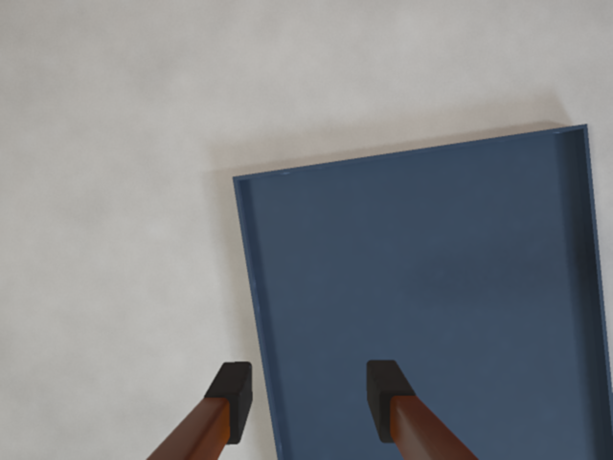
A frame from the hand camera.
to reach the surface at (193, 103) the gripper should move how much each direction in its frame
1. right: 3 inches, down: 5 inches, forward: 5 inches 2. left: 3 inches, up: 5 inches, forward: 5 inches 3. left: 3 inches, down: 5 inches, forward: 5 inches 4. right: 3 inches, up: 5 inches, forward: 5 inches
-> 2.
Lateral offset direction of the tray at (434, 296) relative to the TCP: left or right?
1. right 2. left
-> 1.
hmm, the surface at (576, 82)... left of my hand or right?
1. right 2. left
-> 1.
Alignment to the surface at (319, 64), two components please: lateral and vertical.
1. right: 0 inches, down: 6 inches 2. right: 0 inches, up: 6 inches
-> 2.
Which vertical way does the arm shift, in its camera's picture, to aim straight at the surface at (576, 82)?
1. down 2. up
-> 2.
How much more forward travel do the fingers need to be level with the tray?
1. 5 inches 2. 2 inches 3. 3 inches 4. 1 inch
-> 1.
